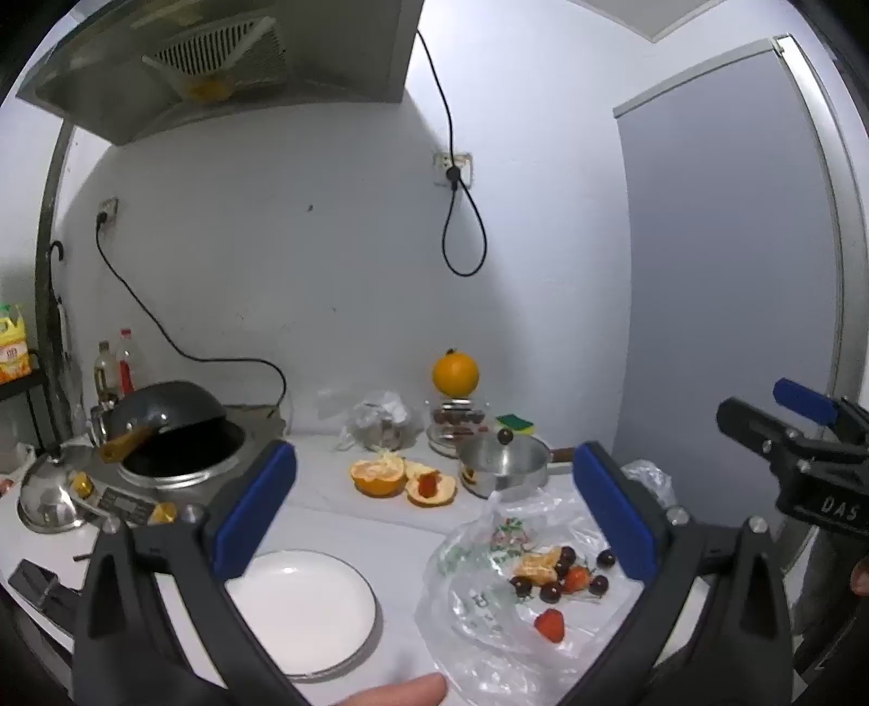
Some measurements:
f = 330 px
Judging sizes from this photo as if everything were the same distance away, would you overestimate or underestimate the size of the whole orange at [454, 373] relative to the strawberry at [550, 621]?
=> underestimate
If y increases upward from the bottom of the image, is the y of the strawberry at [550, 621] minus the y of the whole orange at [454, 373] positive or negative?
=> negative
